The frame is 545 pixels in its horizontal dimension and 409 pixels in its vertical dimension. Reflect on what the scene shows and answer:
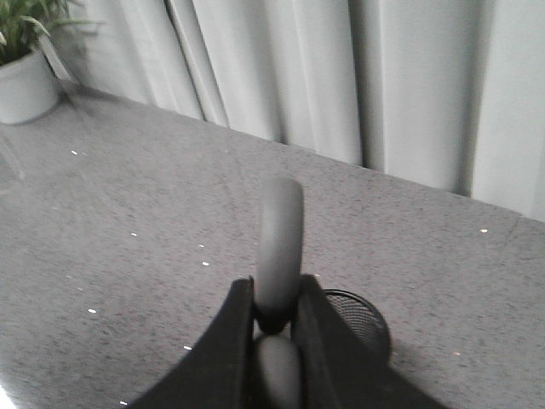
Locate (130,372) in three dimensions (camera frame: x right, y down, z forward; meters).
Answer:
(-0.144, 0.176, 0.418)

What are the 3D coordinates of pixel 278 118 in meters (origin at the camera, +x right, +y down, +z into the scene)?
(0.005, -0.130, 0.705)

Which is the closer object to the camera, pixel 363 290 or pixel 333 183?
pixel 363 290

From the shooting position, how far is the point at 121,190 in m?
0.67

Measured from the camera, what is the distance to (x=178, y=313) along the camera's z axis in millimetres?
465

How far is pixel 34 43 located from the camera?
0.86 meters

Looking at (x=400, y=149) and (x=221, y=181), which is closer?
(x=400, y=149)

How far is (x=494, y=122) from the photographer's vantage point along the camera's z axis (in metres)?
0.47

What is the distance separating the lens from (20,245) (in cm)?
60.4

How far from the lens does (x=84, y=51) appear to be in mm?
903

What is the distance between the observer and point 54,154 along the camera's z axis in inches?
31.32

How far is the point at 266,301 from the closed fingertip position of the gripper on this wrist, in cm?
2.3

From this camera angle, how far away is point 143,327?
17.99 inches

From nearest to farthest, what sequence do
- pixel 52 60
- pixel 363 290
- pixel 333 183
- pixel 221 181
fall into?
pixel 363 290, pixel 333 183, pixel 221 181, pixel 52 60

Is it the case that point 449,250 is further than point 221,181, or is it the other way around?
point 221,181

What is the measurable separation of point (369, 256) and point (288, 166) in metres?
0.21

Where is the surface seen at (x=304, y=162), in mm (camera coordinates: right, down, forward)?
(44, -51, 642)

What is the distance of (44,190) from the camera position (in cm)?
70.6

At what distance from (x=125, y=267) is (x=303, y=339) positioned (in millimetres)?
492

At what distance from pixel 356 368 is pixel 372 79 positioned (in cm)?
52.2

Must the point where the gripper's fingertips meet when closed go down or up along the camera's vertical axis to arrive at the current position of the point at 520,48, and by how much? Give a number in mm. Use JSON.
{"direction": "up", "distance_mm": 173}

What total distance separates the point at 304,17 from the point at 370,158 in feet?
0.74

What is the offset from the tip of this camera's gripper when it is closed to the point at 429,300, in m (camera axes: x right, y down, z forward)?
(0.155, 0.074, 0.307)

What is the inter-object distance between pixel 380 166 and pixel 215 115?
0.32 meters

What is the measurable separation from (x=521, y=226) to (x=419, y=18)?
0.26 m

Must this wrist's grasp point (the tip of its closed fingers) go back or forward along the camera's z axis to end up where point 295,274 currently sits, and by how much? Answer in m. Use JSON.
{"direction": "back", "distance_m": 0.023}

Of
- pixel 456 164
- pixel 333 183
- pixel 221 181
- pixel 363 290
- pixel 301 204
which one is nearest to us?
pixel 301 204
